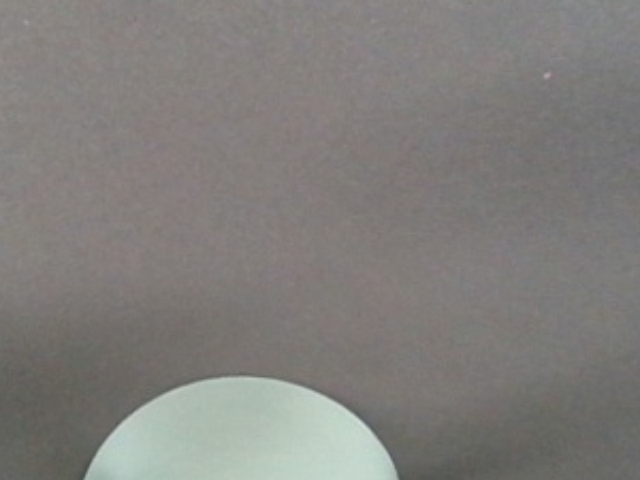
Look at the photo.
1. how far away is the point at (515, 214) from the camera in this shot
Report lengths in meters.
Somewhere near 0.184 m.
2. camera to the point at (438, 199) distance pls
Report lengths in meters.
I'd estimate 0.180 m.
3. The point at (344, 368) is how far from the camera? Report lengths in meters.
Roughly 0.186 m.
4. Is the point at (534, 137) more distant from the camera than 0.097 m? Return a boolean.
true
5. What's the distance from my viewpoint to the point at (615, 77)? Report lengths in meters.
Maybe 0.180 m.
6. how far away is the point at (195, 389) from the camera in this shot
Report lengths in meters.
Estimated at 0.180 m.
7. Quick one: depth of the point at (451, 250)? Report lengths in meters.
Looks like 0.183 m.
